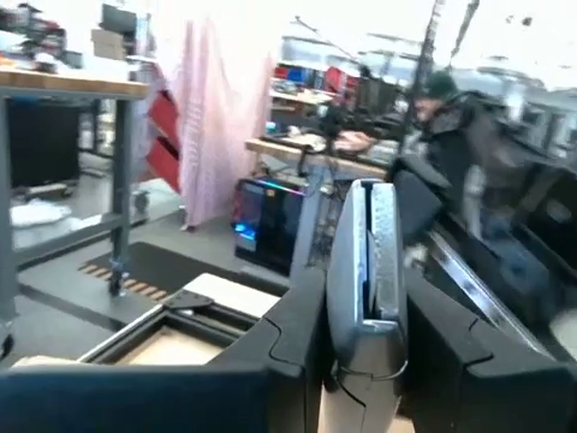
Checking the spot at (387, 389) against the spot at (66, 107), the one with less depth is the spot at (387, 389).
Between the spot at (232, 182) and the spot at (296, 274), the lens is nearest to the spot at (296, 274).
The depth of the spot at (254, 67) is 3.21 m.
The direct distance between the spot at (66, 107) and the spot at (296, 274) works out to 2.18 m.
